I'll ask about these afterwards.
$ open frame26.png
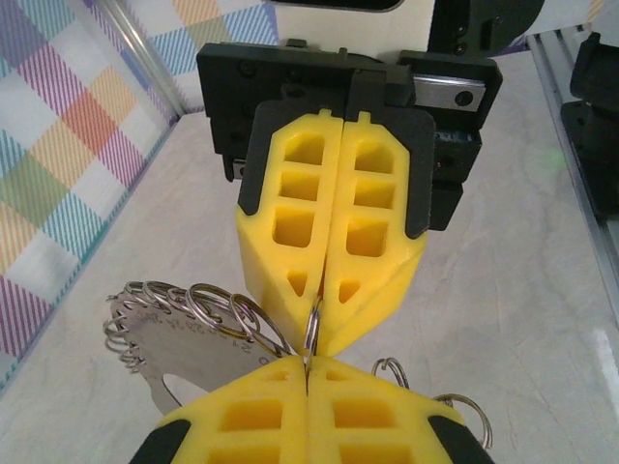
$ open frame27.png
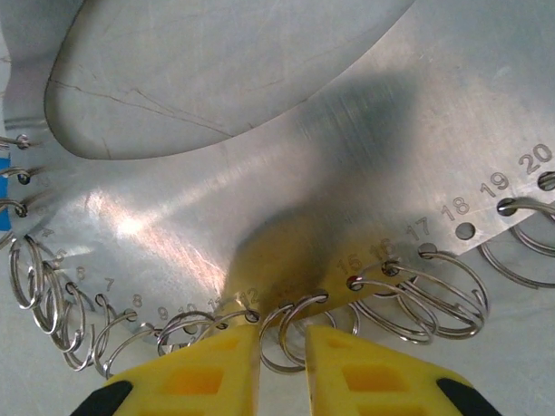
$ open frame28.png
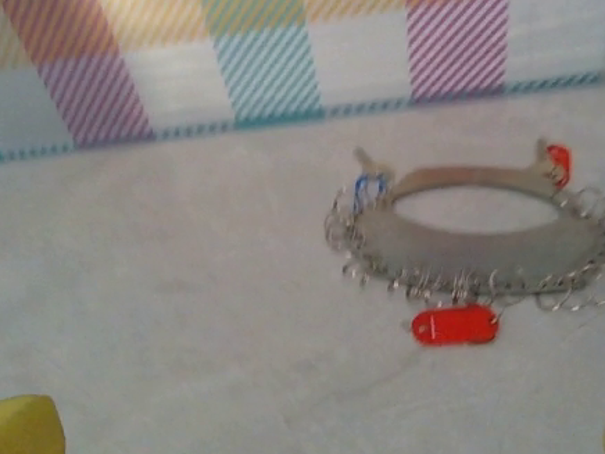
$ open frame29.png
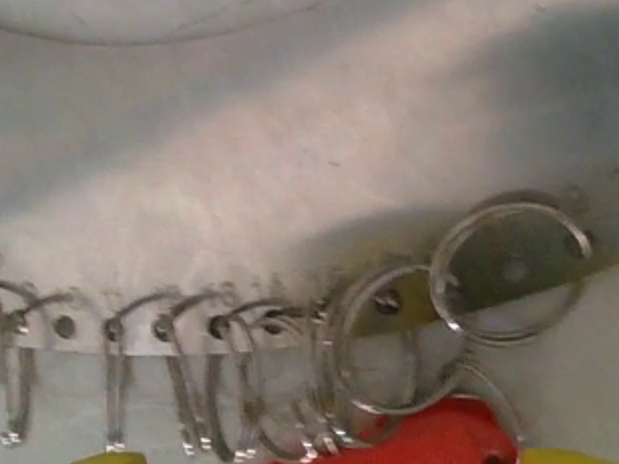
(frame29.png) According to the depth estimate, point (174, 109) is 0.128 meters from the camera.
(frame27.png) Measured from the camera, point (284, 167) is 0.091 meters away.
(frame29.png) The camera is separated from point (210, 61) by 0.124 meters.
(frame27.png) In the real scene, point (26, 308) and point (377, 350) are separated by 0.112 meters, point to point.
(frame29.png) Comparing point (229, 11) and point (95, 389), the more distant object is point (95, 389).
